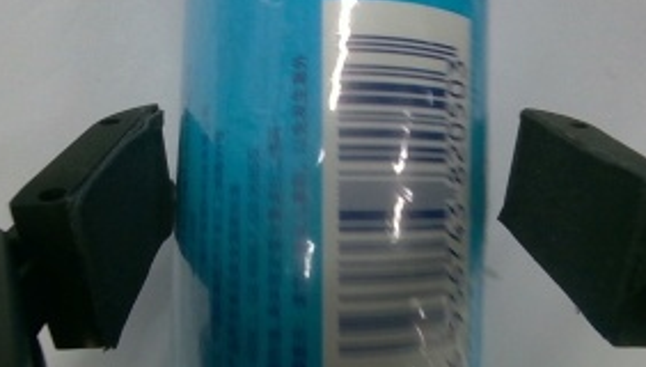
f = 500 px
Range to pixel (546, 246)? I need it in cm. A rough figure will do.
10 cm
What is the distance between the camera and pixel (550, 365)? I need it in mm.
141 mm
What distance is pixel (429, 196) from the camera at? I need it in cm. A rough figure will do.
7 cm
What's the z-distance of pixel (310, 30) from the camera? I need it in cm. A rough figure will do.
7 cm
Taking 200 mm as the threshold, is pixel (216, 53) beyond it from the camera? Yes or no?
no
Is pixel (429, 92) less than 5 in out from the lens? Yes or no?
yes
